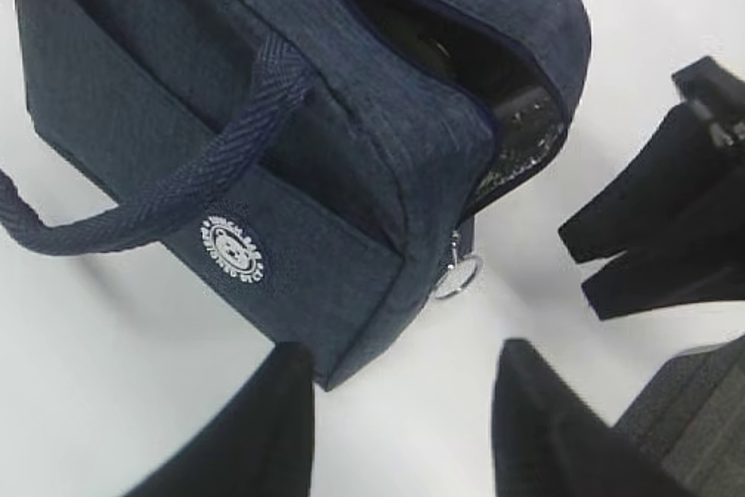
sideways move to the white logo seen at (x=232, y=249): left: 73mm
Aim at the bag seen at (x=305, y=67) image vertical direction: up
left or right from the gripper to the bag seen at (x=305, y=67): left
the white logo seen at (x=232, y=249) forward offset from the fingertips along the gripper's pointing direction: 187mm
